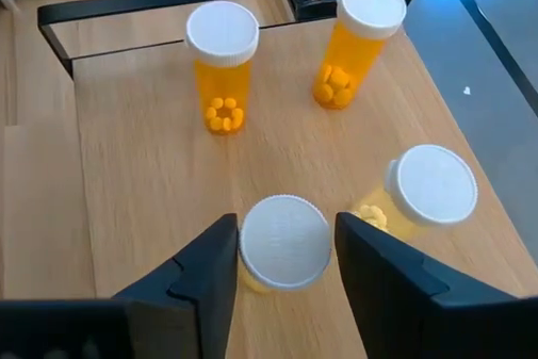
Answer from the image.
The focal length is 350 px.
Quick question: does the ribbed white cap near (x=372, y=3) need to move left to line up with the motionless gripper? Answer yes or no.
yes

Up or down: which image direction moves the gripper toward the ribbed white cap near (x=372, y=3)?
up

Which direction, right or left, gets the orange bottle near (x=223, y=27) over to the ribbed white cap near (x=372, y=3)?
right

